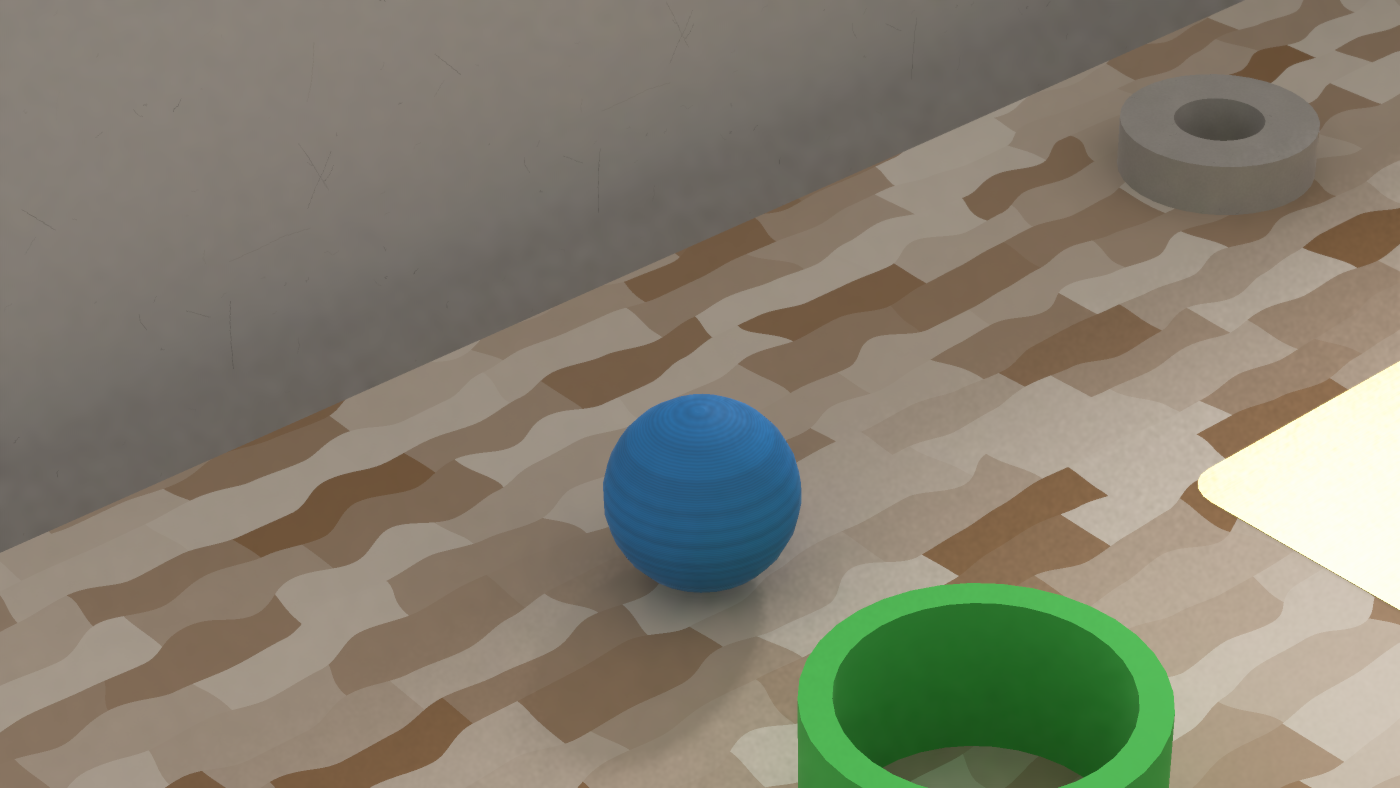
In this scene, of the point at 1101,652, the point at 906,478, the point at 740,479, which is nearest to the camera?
the point at 1101,652

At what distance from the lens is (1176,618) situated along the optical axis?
835 millimetres

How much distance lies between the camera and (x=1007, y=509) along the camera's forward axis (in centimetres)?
88.1

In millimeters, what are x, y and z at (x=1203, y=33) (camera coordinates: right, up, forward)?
(195, 140, 1142)

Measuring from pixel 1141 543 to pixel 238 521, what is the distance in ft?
0.88

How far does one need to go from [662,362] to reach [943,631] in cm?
21.3

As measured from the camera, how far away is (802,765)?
2.405 ft

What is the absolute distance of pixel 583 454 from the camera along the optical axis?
911 millimetres

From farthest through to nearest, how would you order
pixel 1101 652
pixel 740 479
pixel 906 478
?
pixel 906 478
pixel 740 479
pixel 1101 652

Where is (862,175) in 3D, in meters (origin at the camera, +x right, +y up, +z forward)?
(0.058, 0.078, 1.055)

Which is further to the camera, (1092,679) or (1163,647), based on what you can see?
(1163,647)

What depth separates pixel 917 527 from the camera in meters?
0.88

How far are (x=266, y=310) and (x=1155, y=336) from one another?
29.4cm

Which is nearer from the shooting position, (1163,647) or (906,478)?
(1163,647)

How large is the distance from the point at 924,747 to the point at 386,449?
0.712 ft

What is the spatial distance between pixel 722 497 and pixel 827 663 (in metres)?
0.08

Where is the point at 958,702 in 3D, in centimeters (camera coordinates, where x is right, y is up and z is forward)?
(6.9, -8.2, 78.2)

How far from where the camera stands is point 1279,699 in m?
0.80

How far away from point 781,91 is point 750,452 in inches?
12.34

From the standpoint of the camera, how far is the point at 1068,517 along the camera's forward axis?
877 mm

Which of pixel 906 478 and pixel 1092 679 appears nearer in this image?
pixel 1092 679

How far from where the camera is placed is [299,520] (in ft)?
2.90

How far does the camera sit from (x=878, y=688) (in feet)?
2.52
